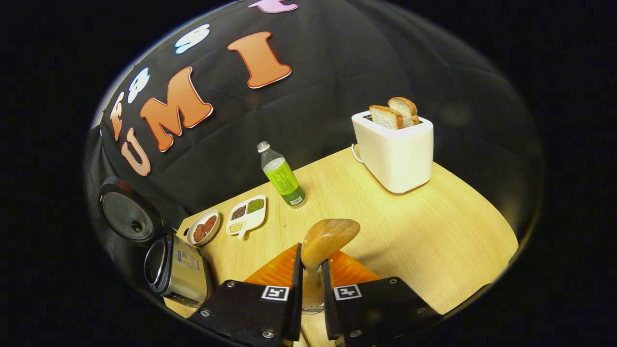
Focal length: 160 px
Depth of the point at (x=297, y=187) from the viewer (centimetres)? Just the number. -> 39.7
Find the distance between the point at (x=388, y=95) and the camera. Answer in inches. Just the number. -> 19.2
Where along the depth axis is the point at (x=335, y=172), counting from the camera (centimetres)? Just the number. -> 49.1
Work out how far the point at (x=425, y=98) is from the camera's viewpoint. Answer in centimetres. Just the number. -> 39.8
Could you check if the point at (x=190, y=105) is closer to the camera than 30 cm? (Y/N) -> N.
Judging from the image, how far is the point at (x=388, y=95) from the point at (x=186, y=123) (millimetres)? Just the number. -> 821
